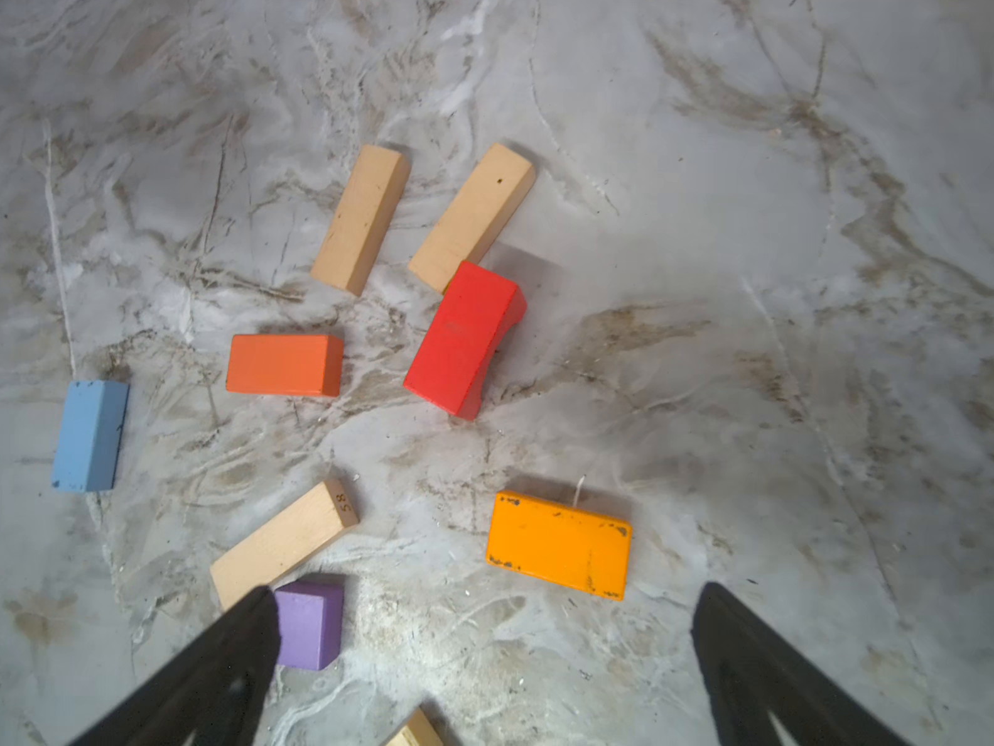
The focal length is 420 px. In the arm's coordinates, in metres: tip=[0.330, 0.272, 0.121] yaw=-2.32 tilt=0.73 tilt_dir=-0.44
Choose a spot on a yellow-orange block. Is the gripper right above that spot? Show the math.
Yellow-orange block: pixel (566, 545)
Where the gripper would land: (538, 541)
Gap right in the image ≈ 0.011 m
Gap up in the image ≈ 0.000 m
Image right, in the arm's axes = (cos(yaw), sin(yaw)) = (cos(-2.32), sin(-2.32)) = (-0.681, -0.732)
Image up, in the arm's axes = (-sin(yaw), cos(yaw)) = (0.732, -0.681)
Move = gap right * image right + gap up * image up = 0.011 * (-0.681, -0.732) + 0.000 * (0.732, -0.681) = (-0.007, -0.008) m
Target = tip + move = (0.330, 0.272) + (-0.007, -0.008) = (0.323, 0.264) m
Length of the move = sqrt((-0.007)^2 + (-0.008)^2) = 0.011 m
Lined up (within 0.02 m)? 0.011 < 0.02, so yes
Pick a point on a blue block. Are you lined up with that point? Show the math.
Blue block: pixel (92, 417)
Where the gripper would land: (538, 541)
Gap right in the image ≈ -0.258 m
Gap up in the image ≈ 0.056 m
Image right, in the arm's axes = (cos(yaw), sin(yaw)) = (cos(-2.32), sin(-2.32)) = (-0.681, -0.732)
Image up, in the arm's axes = (-sin(yaw), cos(yaw)) = (0.732, -0.681)
Move = gap right * image right + gap up * image up = -0.258 * (-0.681, -0.732) + 0.056 * (0.732, -0.681) = (0.217, 0.151) m
Target = tip + move = (0.330, 0.272) + (0.217, 0.151) = (0.547, 0.423) m
Length of the move = sqrt(0.217^2 + 0.151^2) = 0.264 m
Lined up (within 0.02 m)? 0.264 >= 0.02, so no
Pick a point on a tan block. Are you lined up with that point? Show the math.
Tan block: pixel (486, 202)
Where the gripper would land: (538, 541)
Gap right in the image ≈ -0.021 m
Gap up in the image ≈ 0.149 m
Image right, in the arm's axes = (cos(yaw), sin(yaw)) = (cos(-2.32), sin(-2.32)) = (-0.681, -0.732)
Image up, in the arm's axes = (-sin(yaw), cos(yaw)) = (0.732, -0.681)
Move = gap right * image right + gap up * image up = -0.021 * (-0.681, -0.732) + 0.149 * (0.732, -0.681) = (0.123, -0.086) m
Target = tip + move = (0.330, 0.272) + (0.123, -0.086) = (0.453, 0.186) m
Length of the move = sqrt(0.123^2 + (-0.086)^2) = 0.150 m
Lined up (within 0.02 m)? 0.150 >= 0.02, so no
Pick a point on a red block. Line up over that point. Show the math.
Red block: pixel (481, 307)
Where the gripper would land: (538, 541)
Gap right in the image ≈ -0.020 m
Gap up in the image ≈ 0.092 m
Image right, in the arm's axes = (cos(yaw), sin(yaw)) = (cos(-2.32), sin(-2.32)) = (-0.681, -0.732)
Image up, in the arm's axes = (-sin(yaw), cos(yaw)) = (0.732, -0.681)
Move = gap right * image right + gap up * image up = -0.020 * (-0.681, -0.732) + 0.092 * (0.732, -0.681) = (0.081, -0.048) m
Target = tip + move = (0.330, 0.272) + (0.081, -0.048) = (0.411, 0.224) m
Length of the move = sqrt(0.081^2 + (-0.048)^2) = 0.094 m
Lined up before moving (within 0.02 m)? 0.094 >= 0.02, so no
